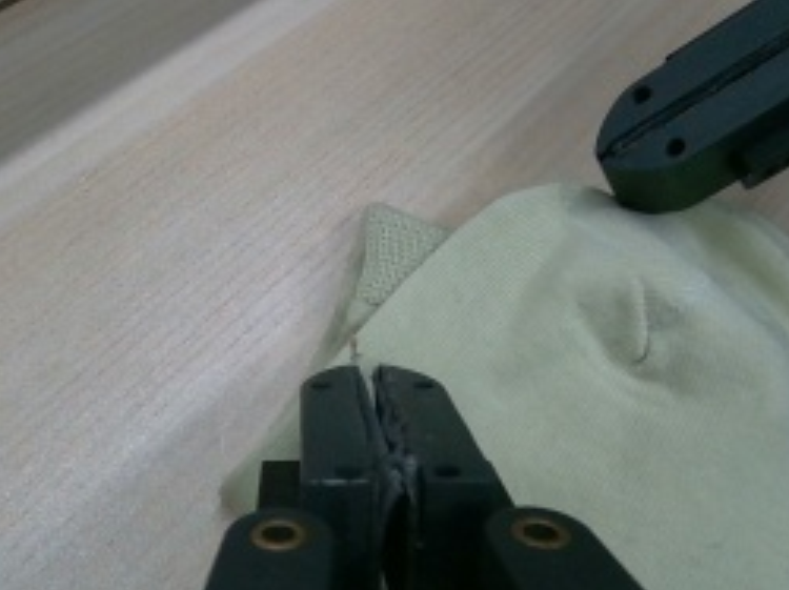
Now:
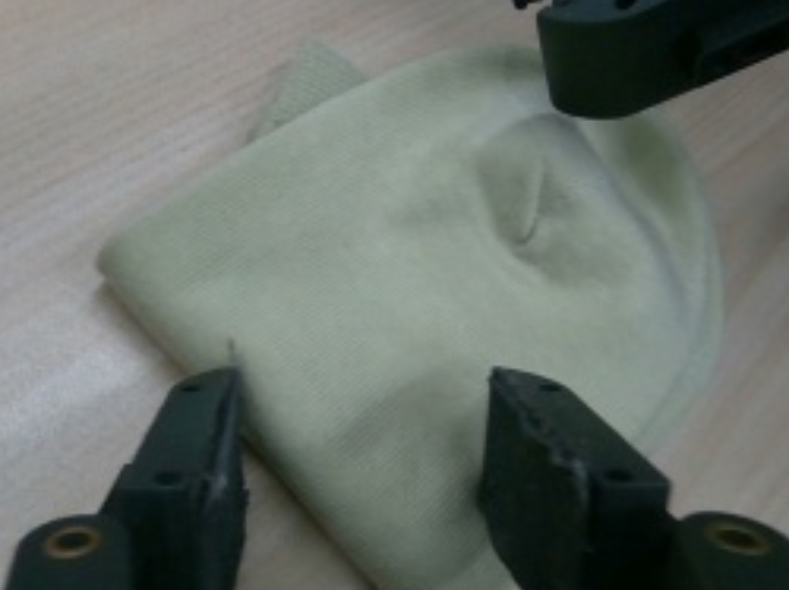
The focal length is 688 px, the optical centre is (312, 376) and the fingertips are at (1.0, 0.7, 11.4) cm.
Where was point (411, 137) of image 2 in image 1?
[501, 285]
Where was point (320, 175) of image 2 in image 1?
[421, 355]
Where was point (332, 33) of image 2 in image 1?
[392, 166]
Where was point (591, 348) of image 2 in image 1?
[748, 457]
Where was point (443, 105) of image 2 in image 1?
[522, 246]
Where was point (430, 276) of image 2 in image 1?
[555, 421]
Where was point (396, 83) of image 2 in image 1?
[470, 238]
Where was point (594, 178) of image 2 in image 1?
[697, 283]
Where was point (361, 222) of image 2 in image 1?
[469, 385]
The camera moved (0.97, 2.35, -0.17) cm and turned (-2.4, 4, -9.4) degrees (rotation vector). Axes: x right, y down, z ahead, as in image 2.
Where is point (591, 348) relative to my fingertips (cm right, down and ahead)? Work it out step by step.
Match in image 1: (748, 457)
Lens distortion: small
With the camera's turn undone = (748, 457) rotated by (2.4, -4, 9.4) degrees = (666, 488)
Disparity in y = 488 − 348 = 140 px
Pixels from centre = 488 − 376 = 112 px
Depth = (focal length × move down − pixels from centre × move ahead) / disparity = (688 × 2.35 − 112 × (-0.17)) / 140 = (1616.8 − (-19.04)) / 140 = 1635.84 / 140 = 11.7 cm
Right of the camera = (x − centre x) × depth / focal length = (591 − 312) × 11.7 / 688 = 4.7 cm
Down from the camera = (y − centre y) × depth / focal length = (348 − 376) × 11.7 / 688 = -0.5 cm
Offset = (right, down, depth) − fingertips = (4.7, -0.5, 11.7) − (1.0, 0.7, 11.4) = (3.7, -1.2, 0.3) cm
If I closed now, would that point be between the fingertips? maybe
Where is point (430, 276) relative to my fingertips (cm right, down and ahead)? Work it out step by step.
Match in image 1: (555, 421)
Lens distortion: small
With the camera's turn undone = (555, 421) rotated by (2.4, -4, 9.4) degrees = (494, 426)
Disparity in y = 426 − 276 = 150 px
Pixels from centre = 426 − 376 = 50 px
Depth = (focal length × move down − pixels from centre × move ahead) / disparity = (688 × 2.35 − 50 × (-0.17)) / 150 = (1616.8 − (-8.5)) / 150 = 1625.3 / 150 = 10.8 cm
Right of the camera = (x − centre x) × depth / focal length = (430 − 312) × 10.8 / 688 = 1.9 cm
Down from the camera = (y − centre y) × depth / focal length = (276 − 376) × 10.8 / 688 = -1.6 cm
Offset = (right, down, depth) − fingertips = (1.9, -1.6, 10.8) − (1.0, 0.7, 11.4) = (0.9, -2.3, -0.6) cm
If I closed now, would that point be between the fingertips? no
